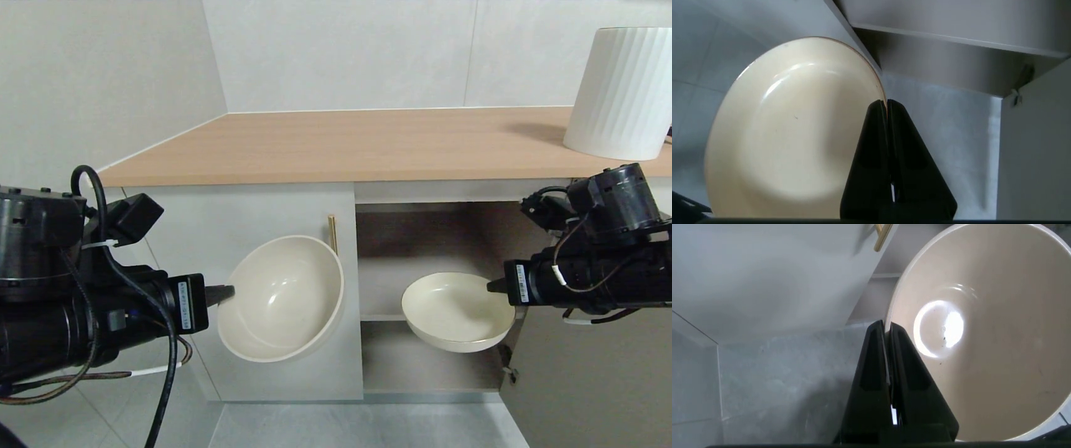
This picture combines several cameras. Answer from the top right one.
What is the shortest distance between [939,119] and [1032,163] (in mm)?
366

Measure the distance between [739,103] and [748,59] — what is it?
2.069 ft

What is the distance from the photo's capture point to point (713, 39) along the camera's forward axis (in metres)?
0.581

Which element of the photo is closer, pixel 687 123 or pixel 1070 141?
pixel 1070 141

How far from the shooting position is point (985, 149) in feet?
2.281

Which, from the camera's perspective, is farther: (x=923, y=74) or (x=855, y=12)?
(x=923, y=74)

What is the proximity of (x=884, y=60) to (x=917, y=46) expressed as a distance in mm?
117

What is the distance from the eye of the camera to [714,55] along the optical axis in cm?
59.7

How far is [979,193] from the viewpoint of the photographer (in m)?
0.683

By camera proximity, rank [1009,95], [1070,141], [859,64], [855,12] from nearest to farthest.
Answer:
[859,64], [1070,141], [855,12], [1009,95]

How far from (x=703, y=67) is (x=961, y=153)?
856mm

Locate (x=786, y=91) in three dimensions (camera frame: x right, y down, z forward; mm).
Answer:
(-71, -17, 172)

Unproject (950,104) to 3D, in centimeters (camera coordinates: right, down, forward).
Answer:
(29.1, -2.4, 74.4)

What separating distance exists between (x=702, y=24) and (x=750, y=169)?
1.961ft

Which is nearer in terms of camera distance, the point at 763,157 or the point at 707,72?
the point at 763,157

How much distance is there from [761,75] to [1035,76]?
1.756 feet

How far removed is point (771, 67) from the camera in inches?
6.65

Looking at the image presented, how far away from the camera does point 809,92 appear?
0.549 ft

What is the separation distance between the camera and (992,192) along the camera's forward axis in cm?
67.0

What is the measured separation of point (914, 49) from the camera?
0.654 metres

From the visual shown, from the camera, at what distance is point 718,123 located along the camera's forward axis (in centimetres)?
15.9

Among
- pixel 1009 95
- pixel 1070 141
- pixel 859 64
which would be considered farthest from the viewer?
pixel 1009 95

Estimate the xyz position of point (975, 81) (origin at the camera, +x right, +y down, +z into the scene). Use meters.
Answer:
(0.309, -0.090, 0.600)
